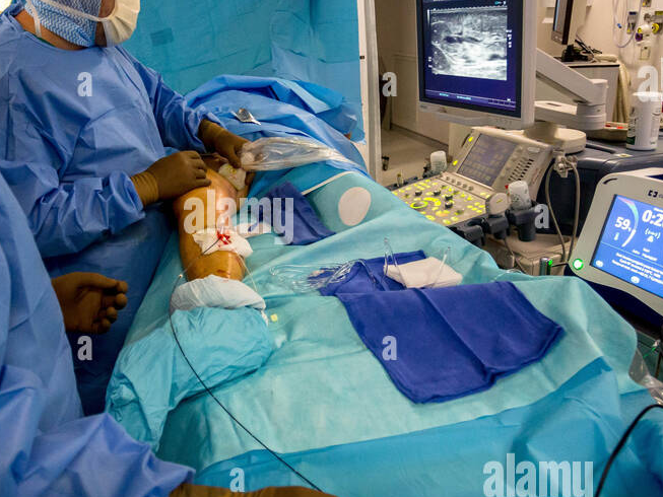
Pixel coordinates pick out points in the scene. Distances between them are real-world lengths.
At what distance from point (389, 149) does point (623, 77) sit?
410 cm

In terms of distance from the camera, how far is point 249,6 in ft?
9.07

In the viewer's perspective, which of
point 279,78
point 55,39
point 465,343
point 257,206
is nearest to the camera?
point 465,343

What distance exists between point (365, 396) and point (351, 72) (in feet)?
7.04

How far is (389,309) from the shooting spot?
4.17 feet

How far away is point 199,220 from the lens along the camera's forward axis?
166cm

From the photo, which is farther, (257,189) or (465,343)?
(257,189)

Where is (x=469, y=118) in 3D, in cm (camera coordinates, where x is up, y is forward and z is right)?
(42, 211, 43)

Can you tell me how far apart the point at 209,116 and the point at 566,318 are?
4.67 ft

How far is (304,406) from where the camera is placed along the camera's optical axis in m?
1.05

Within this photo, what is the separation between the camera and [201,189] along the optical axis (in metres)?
1.69

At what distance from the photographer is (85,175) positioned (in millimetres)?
1531

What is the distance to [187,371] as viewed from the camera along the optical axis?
1.07m

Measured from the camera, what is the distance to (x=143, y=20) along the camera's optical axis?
2.72 m

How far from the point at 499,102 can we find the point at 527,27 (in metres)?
0.24

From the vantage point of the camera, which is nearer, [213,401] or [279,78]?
[213,401]

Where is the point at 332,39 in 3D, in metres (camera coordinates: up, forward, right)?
(0.96, 2.88, -0.01)

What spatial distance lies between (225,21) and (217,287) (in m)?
1.88

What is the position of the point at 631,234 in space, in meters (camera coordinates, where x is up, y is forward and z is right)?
(0.03, 1.39, 0.61)

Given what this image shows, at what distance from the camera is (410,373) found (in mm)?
1110

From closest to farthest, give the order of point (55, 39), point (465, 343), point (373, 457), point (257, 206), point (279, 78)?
point (373, 457)
point (465, 343)
point (55, 39)
point (257, 206)
point (279, 78)

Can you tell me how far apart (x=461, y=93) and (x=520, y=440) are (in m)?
1.40

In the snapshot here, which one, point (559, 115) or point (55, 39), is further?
point (559, 115)
